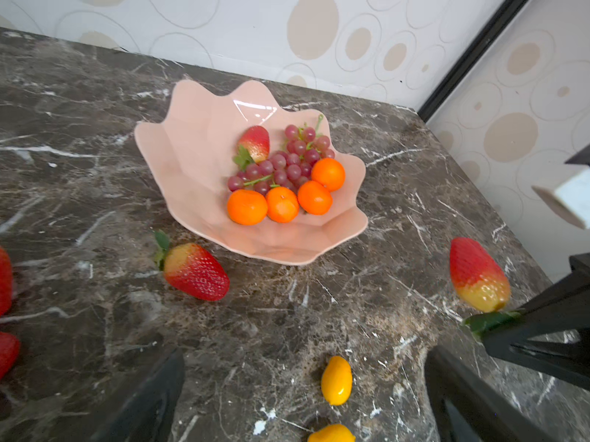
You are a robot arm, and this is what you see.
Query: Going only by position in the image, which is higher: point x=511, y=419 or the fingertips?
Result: the fingertips
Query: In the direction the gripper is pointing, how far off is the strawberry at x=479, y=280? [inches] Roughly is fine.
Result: roughly 3 inches
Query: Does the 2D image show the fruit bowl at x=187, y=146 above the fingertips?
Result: yes
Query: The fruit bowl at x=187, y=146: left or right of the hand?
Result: left
